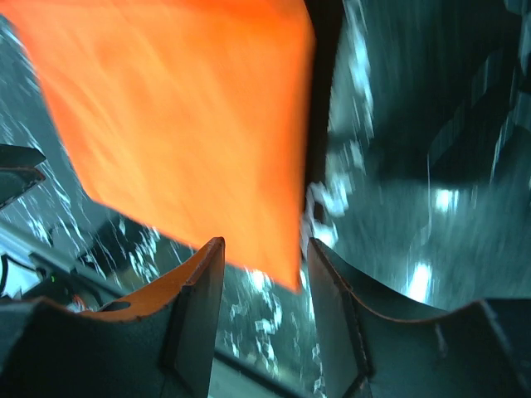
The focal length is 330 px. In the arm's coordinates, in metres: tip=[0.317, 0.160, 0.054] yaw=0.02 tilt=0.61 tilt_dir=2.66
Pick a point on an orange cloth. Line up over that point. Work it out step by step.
Orange cloth: pixel (176, 99)
Spot straight below the gripper: (297, 209)
Offset right in the picture ≈ -0.076 m
Offset up in the picture ≈ 0.048 m
Picture right, in the arm's axes = (cos(yaw), sin(yaw)) = (cos(0.02), sin(0.02)) = (1.000, 0.020)
Picture up, in the arm's axes = (-sin(yaw), cos(yaw)) = (-0.020, 1.000)
Move = offset right × picture right + offset up × picture up = -0.076 × (1.000, 0.020) + 0.048 × (-0.020, 1.000) = (-0.077, 0.046) m
Goal = tip + move = (0.317, 0.160) + (-0.077, 0.046) = (0.240, 0.206) m
Distance to move = √((-0.077)² + 0.046²) = 0.090 m
Lined up already (within 0.02 m)? 0.090 ≥ 0.02, so no
